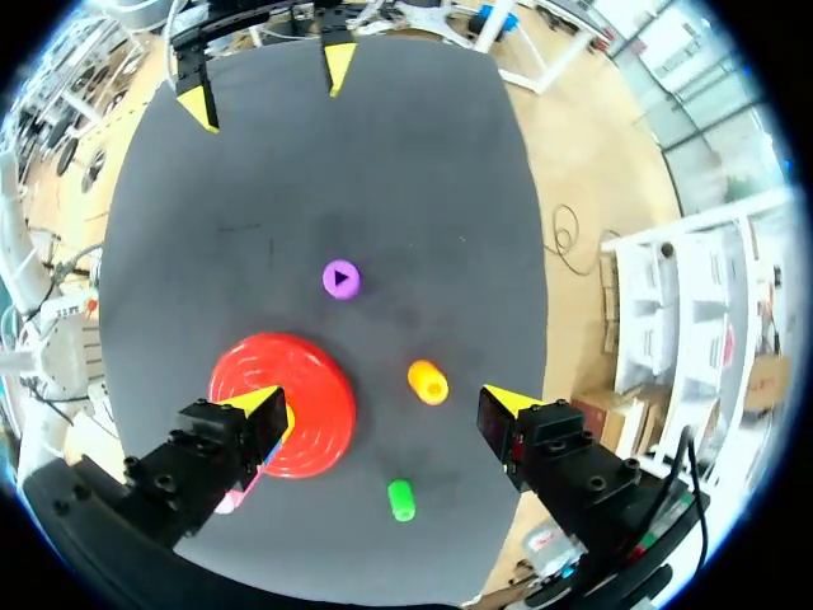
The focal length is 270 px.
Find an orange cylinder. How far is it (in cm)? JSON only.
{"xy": [424, 378], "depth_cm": 24.5}
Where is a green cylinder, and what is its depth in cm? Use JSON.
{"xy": [402, 501], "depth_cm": 24.0}
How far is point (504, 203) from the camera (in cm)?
29.9
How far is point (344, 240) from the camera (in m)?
0.28
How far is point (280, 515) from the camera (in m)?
0.26
